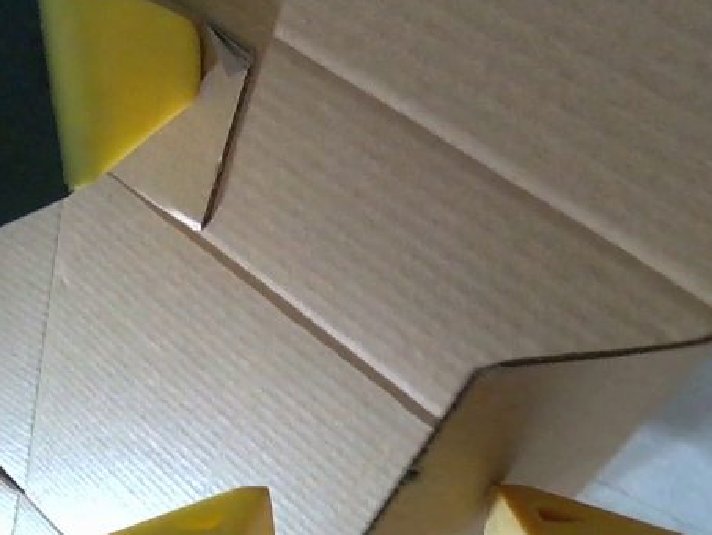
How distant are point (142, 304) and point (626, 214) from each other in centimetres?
12.3

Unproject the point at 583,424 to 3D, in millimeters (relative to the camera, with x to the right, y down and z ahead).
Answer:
(34, 23, 90)

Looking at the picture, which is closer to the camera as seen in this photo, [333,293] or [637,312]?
[637,312]

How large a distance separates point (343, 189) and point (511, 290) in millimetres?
38

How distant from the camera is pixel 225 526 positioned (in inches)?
2.99

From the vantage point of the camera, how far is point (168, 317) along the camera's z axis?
16.2 cm

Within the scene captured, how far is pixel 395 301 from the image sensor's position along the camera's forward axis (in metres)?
0.123

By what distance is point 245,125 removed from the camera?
0.428 feet

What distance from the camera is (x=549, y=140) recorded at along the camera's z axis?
99mm

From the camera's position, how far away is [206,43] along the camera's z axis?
12.9 cm

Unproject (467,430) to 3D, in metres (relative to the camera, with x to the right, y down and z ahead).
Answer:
(0.013, 0.019, 0.072)

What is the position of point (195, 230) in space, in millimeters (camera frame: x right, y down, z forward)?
(-38, -9, 147)

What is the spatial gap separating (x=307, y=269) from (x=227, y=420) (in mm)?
54

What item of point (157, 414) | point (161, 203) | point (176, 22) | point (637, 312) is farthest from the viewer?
point (157, 414)

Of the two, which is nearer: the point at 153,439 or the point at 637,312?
the point at 637,312

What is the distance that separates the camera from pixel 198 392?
0.539 ft

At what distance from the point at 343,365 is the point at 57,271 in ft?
0.329

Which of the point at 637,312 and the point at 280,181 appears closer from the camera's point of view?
the point at 637,312

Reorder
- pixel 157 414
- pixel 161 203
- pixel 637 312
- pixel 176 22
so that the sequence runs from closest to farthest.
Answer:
pixel 637 312 → pixel 176 22 → pixel 161 203 → pixel 157 414

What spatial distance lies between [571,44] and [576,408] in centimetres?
5.4

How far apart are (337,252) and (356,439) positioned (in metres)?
0.044

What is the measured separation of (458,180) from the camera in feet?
0.358

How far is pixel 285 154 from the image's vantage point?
12.7 cm
